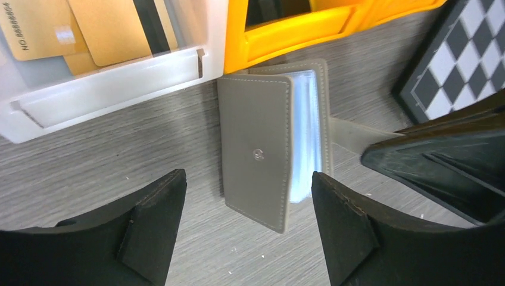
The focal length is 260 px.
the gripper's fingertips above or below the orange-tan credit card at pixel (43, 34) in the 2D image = below
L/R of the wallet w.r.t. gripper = right
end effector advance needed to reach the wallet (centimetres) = 2.7
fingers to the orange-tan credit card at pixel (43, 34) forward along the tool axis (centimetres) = 6.2
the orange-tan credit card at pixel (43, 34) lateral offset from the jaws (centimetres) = left 11.8
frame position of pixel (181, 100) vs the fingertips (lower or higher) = higher
